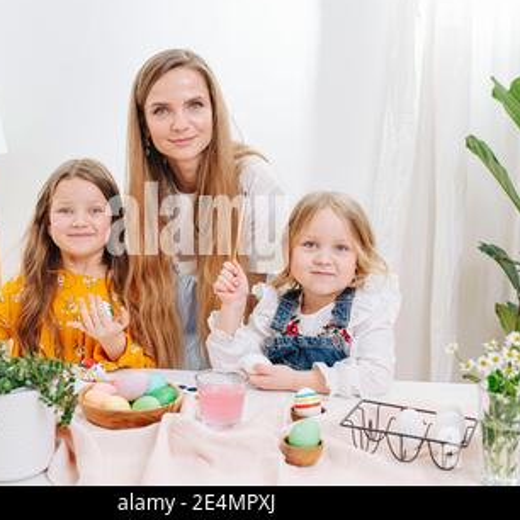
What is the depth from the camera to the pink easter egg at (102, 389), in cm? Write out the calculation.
Opposite edges: (92, 385), (117, 391)
Real size across the view ≈ 4.6 cm
Size in the image = √((117 − 92)² + (391 − 385)²) = 26 px
Focal length ≈ 780 px
Distance from the camera = focal length × real size / size in the image = 780 × 4.6 / 26 = 138.0 cm
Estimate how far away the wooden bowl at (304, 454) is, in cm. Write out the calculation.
Opposite edges: (280, 448), (323, 451)
Real size across the view ≈ 6.4 cm
Size in the image = √((323 − 280)² + (451 − 448)²) = 43 px
Distance from the camera = focal length × real size / size in the image = 780 × 6.4 / 43 = 116.1 cm
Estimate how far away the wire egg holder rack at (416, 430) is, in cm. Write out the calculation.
Opposite edges: (341, 420), (469, 445)
Real size across the view ≈ 20.9 cm
Size in the image = √((469 − 341)² + (445 − 420)²) = 130 px
Distance from the camera = focal length × real size / size in the image = 780 × 20.9 / 130 = 125.4 cm
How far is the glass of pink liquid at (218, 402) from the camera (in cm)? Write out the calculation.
Opposite edges: (222, 371), (222, 428)
Real size across the view ≈ 9.6 cm
Size in the image = 428 − 371 = 57 px
Distance from the camera = focal length × real size / size in the image = 780 × 9.6 / 57 = 131.4 cm
